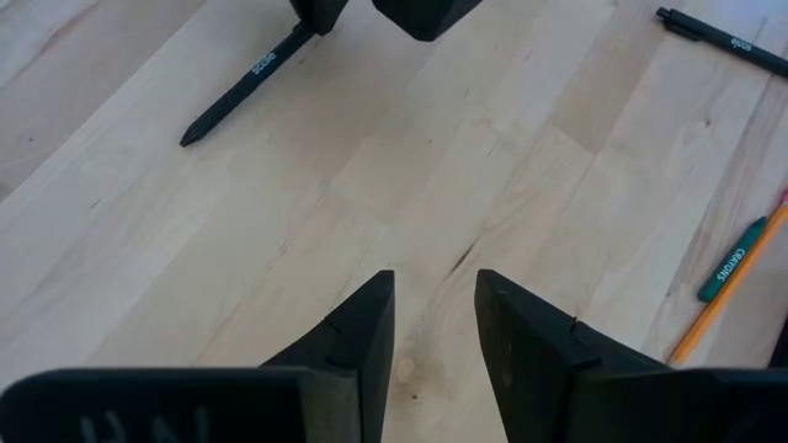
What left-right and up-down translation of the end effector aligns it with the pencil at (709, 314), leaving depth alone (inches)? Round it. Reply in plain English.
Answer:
8 in right and 4 in down to line up with the pencil at (709, 314).
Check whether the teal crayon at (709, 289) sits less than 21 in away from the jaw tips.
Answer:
yes
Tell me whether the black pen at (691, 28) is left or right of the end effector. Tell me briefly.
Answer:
Right for the black pen at (691, 28).
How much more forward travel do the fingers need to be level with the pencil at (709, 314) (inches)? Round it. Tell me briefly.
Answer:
I'd say 6 in.
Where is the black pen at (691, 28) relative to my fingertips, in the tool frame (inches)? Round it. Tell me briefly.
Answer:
Shift 9 in right, 4 in up and 10 in forward.
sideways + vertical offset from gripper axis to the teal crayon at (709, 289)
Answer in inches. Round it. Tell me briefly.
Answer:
Shift 8 in right and 3 in down.
